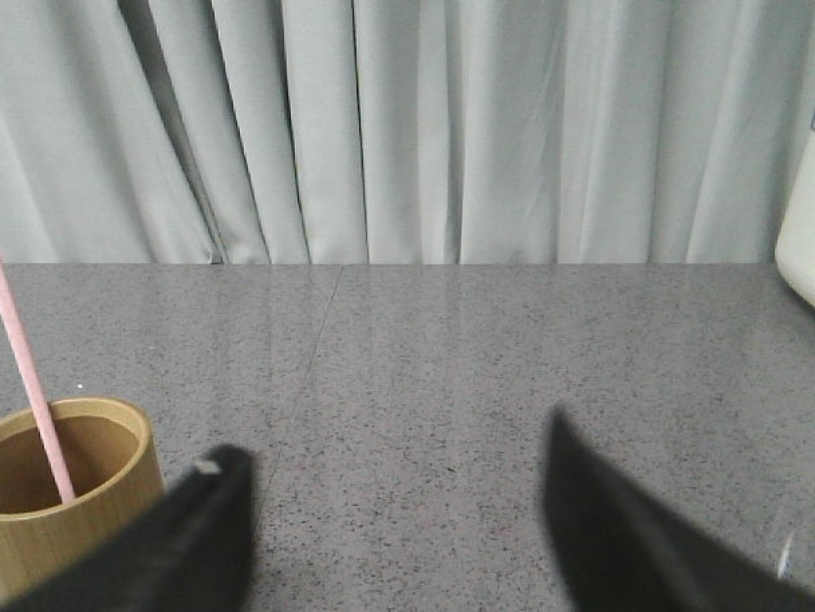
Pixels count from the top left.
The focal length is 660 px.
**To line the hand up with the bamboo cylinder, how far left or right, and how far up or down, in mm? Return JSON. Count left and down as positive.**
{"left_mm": 141, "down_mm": 102}

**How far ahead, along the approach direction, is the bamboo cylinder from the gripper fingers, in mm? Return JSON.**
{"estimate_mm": 110}

